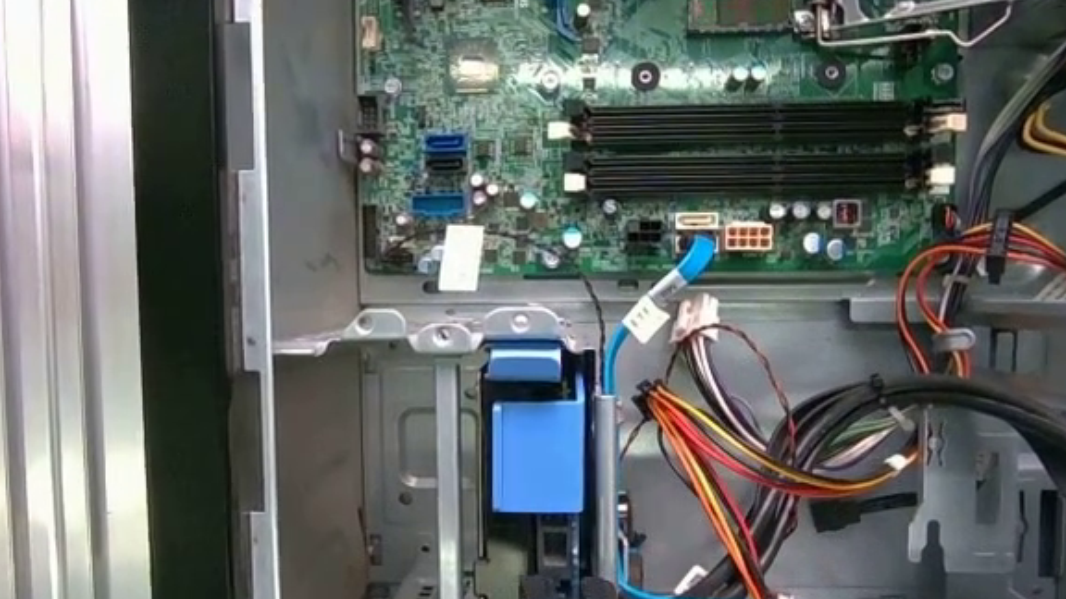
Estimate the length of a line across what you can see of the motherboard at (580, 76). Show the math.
Physical size: about 24.7 cm
Endpoints: (359, 76), (957, 76)
Size in pixels = 957 - 359 = 598 px
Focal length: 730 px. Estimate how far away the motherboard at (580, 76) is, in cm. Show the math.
Depth = focal length * physical size / size in pixels = 730 * 24.7 / 598 = 30.2 cm
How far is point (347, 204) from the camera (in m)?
0.31
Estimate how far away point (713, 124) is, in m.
0.30
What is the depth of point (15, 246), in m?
0.34
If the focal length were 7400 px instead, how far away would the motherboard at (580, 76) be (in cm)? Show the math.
Depth = focal length * physical size / size in pixels = 7400 * 24.7 / 598 = 305.7 cm
